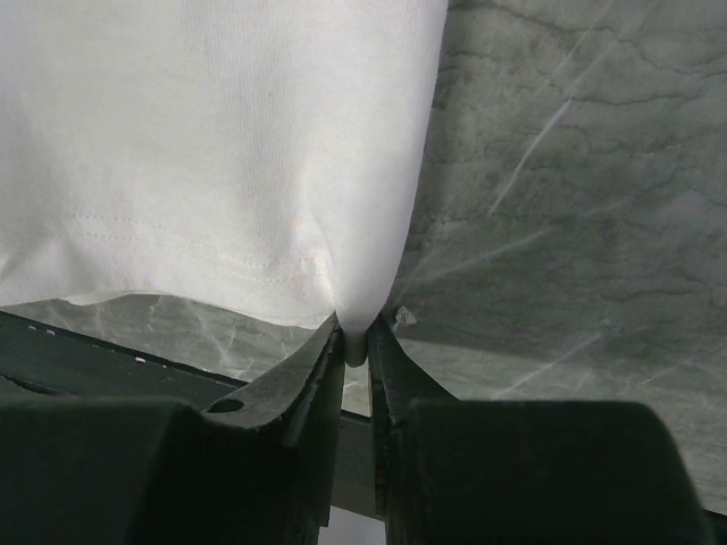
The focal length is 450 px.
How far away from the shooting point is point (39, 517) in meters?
0.029

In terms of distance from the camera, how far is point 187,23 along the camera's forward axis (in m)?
0.092

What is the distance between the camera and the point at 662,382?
13.3cm

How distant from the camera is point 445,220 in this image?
0.376ft

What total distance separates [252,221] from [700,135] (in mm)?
104

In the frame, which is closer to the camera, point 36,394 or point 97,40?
point 97,40

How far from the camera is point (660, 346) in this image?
0.405ft

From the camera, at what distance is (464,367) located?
154mm

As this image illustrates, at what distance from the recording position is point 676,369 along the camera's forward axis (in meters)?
0.128

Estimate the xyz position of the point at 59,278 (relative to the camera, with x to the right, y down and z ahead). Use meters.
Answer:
(-0.105, 0.003, 0.149)

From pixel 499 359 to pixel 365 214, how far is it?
70mm

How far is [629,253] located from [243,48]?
99 millimetres

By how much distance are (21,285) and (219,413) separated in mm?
127

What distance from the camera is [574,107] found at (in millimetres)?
87

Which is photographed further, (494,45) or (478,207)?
(478,207)

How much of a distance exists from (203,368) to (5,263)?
8.9 cm

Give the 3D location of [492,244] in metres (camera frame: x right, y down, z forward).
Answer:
(0.031, -0.007, 0.115)

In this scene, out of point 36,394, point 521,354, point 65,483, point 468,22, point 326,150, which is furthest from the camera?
point 36,394

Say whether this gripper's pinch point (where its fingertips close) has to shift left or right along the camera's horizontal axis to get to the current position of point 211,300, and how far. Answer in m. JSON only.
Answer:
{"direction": "left", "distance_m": 0.049}

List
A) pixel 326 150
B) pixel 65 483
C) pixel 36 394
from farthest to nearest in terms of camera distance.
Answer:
pixel 36 394
pixel 326 150
pixel 65 483

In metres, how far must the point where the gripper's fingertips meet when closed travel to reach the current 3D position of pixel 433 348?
0.027

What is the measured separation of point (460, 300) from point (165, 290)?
0.320 ft

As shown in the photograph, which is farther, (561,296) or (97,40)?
(561,296)

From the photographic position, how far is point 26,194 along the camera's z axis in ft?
0.439

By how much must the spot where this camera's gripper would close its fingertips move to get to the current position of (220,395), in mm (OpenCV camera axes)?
(-69, 43, 70)

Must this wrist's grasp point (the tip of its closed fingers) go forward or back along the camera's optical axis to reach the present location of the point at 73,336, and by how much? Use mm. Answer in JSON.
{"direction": "forward", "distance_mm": 74}

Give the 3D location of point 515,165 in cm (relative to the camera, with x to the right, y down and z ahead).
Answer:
(3.2, -2.3, 9.9)
